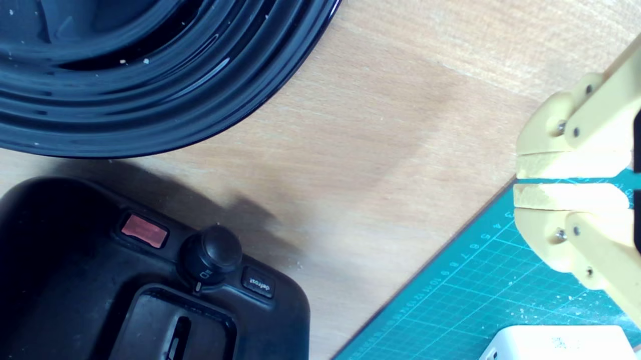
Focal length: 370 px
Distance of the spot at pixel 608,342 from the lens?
395 millimetres.

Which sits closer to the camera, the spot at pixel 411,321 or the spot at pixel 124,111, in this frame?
The spot at pixel 124,111.

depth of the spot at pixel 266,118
251 millimetres.

